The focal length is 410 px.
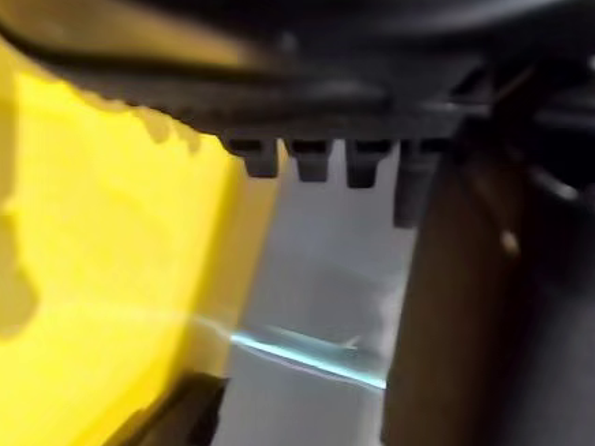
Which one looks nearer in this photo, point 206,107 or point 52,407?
point 206,107

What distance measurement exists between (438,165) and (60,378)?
16.2 cm

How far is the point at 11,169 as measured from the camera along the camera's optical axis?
0.385ft

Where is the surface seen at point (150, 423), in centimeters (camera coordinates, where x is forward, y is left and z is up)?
(22.9, 7.7, -10.6)

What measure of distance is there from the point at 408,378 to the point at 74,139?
0.415ft

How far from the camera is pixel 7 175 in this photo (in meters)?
0.117

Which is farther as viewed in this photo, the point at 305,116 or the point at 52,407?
the point at 52,407

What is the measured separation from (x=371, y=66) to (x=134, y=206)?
150 mm

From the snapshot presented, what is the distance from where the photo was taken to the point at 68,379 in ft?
0.545

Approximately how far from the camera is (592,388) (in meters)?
0.041

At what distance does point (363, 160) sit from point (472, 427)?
0.069 m

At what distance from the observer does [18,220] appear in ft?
0.410

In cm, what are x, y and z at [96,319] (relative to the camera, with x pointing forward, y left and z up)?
(17.2, 7.9, -3.8)

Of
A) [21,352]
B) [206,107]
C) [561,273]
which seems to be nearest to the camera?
[561,273]

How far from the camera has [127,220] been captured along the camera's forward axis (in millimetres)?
178

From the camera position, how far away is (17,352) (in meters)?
0.138

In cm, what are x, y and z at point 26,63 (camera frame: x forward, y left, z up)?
(11.2, 6.9, 4.1)

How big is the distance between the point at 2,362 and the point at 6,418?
0.024m

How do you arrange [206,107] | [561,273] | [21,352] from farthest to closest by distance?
[21,352] > [206,107] > [561,273]

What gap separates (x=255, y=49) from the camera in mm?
51

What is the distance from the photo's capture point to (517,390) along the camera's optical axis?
4.5 centimetres

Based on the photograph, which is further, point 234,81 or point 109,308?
point 109,308
